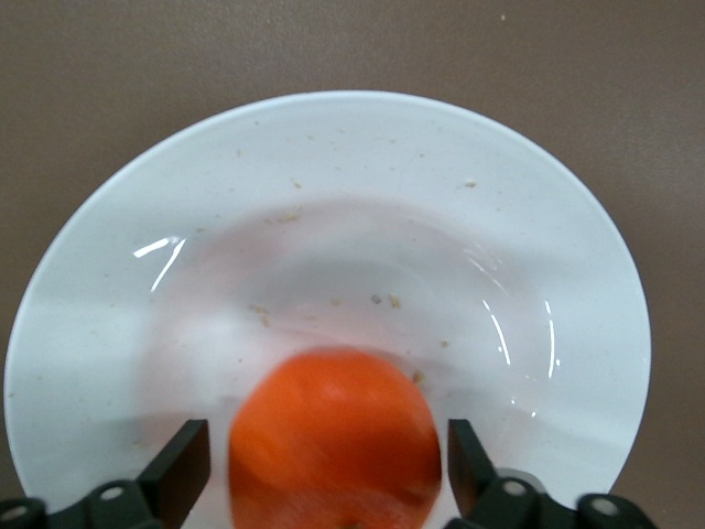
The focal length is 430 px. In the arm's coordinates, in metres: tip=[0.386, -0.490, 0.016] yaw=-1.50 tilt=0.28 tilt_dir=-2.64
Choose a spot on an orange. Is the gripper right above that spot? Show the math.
Orange: at (335, 436)
Going straight down, the gripper lands at: (329, 430)
Error right in the picture ≈ 0.001 m
Error up in the picture ≈ 0.021 m
Picture right, in the arm's axes = (cos(yaw), sin(yaw)) = (cos(-1.50), sin(-1.50)) = (0.071, -0.997)
Picture up, in the arm's axes = (-sin(yaw), cos(yaw)) = (0.997, 0.071)
Move = error right × picture right + error up × picture up = 0.001 × (0.071, -0.997) + 0.021 × (0.997, 0.071) = (0.021, 0.000) m
New position = tip + move = (0.386, -0.490) + (0.021, 0.000) = (0.407, -0.490) m
Distance to move = √(0.021² + 0.000²) = 0.021 m
Lined up (within 0.02 m)? 0.021 ≥ 0.02, so no
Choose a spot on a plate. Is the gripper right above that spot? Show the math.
Plate: at (331, 176)
Going straight down, the gripper lands at: (329, 430)
Error right in the picture ≈ 0.006 m
Error up in the picture ≈ 0.094 m
Picture right, in the arm's axes = (cos(yaw), sin(yaw)) = (cos(-1.50), sin(-1.50)) = (0.071, -0.997)
Picture up, in the arm's axes = (-sin(yaw), cos(yaw)) = (0.997, 0.071)
Move = error right × picture right + error up × picture up = 0.006 × (0.071, -0.997) + 0.094 × (0.997, 0.071) = (0.094, 0.001) m
New position = tip + move = (0.386, -0.490) + (0.094, 0.001) = (0.480, -0.489) m
Distance to move = √(0.094² + 0.001²) = 0.094 m
Lined up (within 0.02 m)? 0.094 ≥ 0.02, so no
